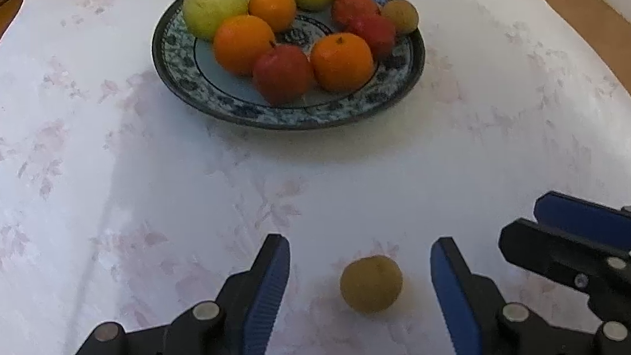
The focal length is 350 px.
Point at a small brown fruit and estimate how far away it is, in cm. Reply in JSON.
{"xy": [401, 16], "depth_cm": 21.5}
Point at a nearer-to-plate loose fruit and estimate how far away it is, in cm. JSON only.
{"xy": [371, 284], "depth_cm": 12.6}
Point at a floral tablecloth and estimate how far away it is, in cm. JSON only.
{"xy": [58, 192], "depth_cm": 13.2}
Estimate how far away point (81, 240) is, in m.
0.124
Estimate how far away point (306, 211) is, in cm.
15.9
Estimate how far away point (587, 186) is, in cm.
20.3
